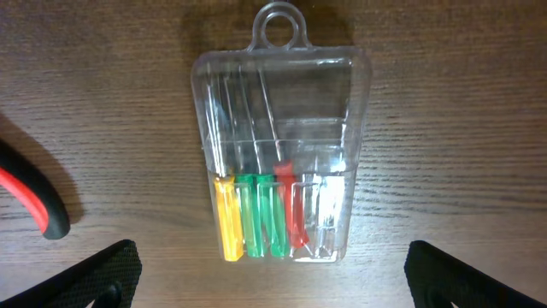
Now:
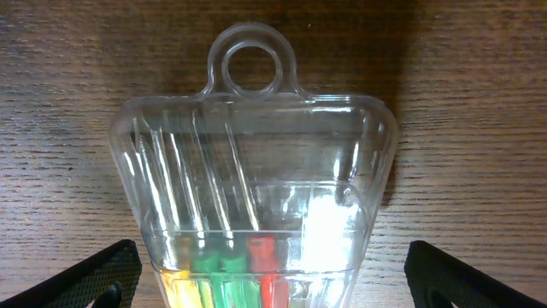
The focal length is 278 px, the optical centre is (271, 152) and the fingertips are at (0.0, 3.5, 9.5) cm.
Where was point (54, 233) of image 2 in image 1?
[132, 170]
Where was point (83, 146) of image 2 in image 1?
[162, 97]
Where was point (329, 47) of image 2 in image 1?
[326, 21]
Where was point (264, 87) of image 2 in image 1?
[286, 43]
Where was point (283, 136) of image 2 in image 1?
[298, 85]
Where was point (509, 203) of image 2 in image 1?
[468, 137]
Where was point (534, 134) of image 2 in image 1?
[475, 80]
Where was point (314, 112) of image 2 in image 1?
[320, 63]
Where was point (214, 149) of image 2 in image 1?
[252, 95]
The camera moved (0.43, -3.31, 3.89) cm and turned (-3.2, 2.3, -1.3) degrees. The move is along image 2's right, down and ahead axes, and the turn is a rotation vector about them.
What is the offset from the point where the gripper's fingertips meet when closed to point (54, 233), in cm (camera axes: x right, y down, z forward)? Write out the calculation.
In image 1: (132, 170)
Lens distortion: small
Corrected for the turn = (132, 170) rotated by (3.2, -2.3, 1.3) degrees = (118, 151)
Parallax in y = 151 - 233 = -82 px
Pixels from centre = 151 - 152 = -1 px
Depth = (focal length * move down - pixels from centre * move ahead) / parallax = (278 * (-3.31) - (-1) * 3.89) / (-82) = (-920.18 - (-3.89)) / (-82) = -916.29 / (-82) = 11.2 cm
Right of the camera = (x - centre x) * depth / focal length = (54 - 271) * 11.2 / 278 = -8.7 cm
Down from the camera = (y - centre y) * depth / focal length = (233 - 152) * 11.2 / 278 = 3.3 cm
Offset = (right, down, depth) - fingertips = (-8.7, 3.3, 11.2) - (0.0, 3.5, 9.5) = (-8.7, -0.2, 1.7) cm
Between the fingers? no
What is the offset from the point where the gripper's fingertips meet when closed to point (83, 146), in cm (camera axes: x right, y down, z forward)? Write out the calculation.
In image 1: (162, 97)
Lens distortion: small
Corrected for the turn = (162, 97) rotated by (3.2, -2.3, 1.3) degrees = (149, 77)
Parallax in y = 77 - 146 = -69 px
Pixels from centre = 77 - 152 = -75 px
Depth = (focal length * move down - pixels from centre * move ahead) / parallax = (278 * (-3.31) - (-75) * 3.89) / (-69) = (-920.18 - (-291.75)) / (-69) = -628.43 / (-69) = 9.1 cm
Right of the camera = (x - centre x) * depth / focal length = (83 - 271) * 9.1 / 278 = -6.2 cm
Down from the camera = (y - centre y) * depth / focal length = (146 - 152) * 9.1 / 278 = -0.2 cm
Offset = (right, down, depth) - fingertips = (-6.2, -0.2, 9.1) - (0.0, 3.5, 9.5) = (-6.2, -3.7, -0.4) cm
Between the fingers? no
